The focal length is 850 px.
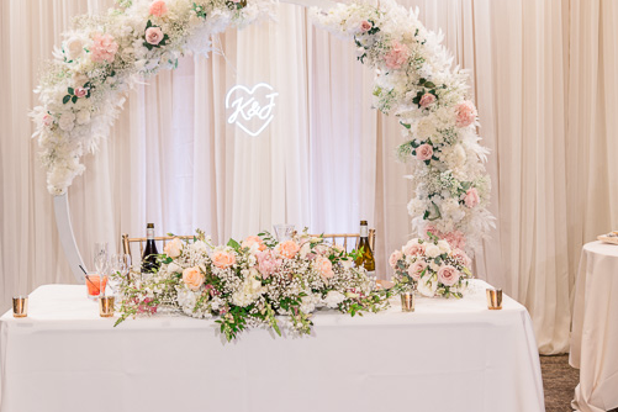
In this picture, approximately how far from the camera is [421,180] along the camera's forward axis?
139 inches

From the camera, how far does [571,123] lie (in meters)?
5.37

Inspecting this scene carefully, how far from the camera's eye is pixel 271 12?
339 cm

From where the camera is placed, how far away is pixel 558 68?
17.3 ft

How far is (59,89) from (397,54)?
4.39 feet

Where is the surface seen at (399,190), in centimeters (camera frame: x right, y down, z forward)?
(55, -10, 528)

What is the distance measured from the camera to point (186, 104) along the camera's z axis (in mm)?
5292

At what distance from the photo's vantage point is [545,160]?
527 centimetres

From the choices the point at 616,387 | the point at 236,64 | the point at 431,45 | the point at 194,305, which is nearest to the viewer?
the point at 194,305

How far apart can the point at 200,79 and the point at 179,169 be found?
580 millimetres

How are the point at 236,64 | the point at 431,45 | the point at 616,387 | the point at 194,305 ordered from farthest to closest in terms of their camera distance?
the point at 236,64
the point at 616,387
the point at 431,45
the point at 194,305

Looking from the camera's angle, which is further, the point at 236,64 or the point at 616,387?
the point at 236,64

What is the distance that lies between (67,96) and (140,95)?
76.8 inches

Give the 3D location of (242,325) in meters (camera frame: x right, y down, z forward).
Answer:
(-0.22, 0.39, 2.80)

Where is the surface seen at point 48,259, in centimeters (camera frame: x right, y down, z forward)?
(-165, 34, 531)

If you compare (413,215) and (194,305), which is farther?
(413,215)

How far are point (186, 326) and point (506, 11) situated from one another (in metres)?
3.31

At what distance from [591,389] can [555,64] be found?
2.06 metres

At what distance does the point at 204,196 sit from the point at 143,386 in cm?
247

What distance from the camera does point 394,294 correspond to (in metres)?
3.08

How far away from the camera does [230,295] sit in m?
2.83

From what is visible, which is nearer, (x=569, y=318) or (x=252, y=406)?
(x=252, y=406)

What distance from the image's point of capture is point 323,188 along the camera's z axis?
5.27 metres
